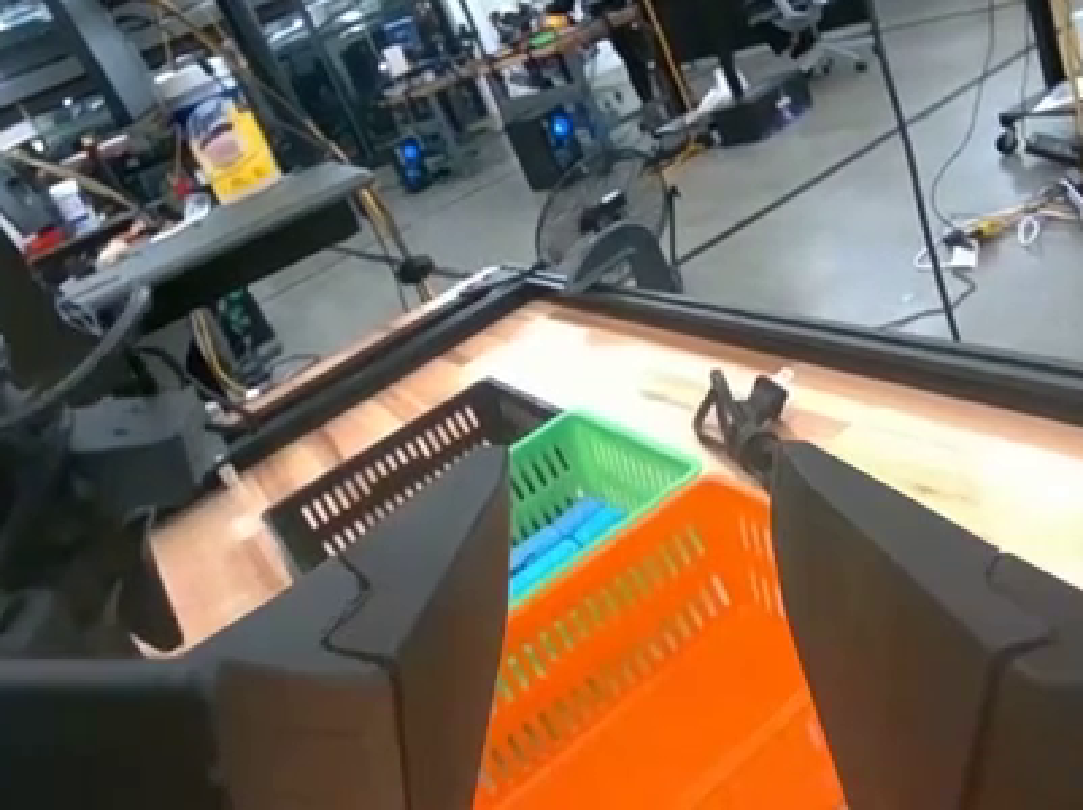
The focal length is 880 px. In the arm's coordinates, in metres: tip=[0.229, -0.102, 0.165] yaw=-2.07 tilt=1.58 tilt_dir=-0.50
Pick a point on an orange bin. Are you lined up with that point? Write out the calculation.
Orange bin: at (654, 716)
Going straight down, the gripper lands: below the picture
Error right in the picture: about -0.047 m
Error up in the picture: about 0.152 m
Picture right, in the arm's axes = (cos(yaw), sin(yaw)) = (cos(-2.07), sin(-2.07)) = (-0.479, -0.878)
Picture up, in the arm's axes = (-sin(yaw), cos(yaw)) = (0.878, -0.479)
Move = error right * picture right + error up * picture up = -0.047 * (-0.479, -0.878) + 0.152 * (0.878, -0.479) = (0.156, -0.032) m
Goal = tip + move = (0.229, -0.102) + (0.156, -0.032) = (0.385, -0.134) m
Length of the move = sqrt(0.156^2 + (-0.032)^2) = 0.159 m
Lined up (within 0.02 m)? 0.159 >= 0.02, so no
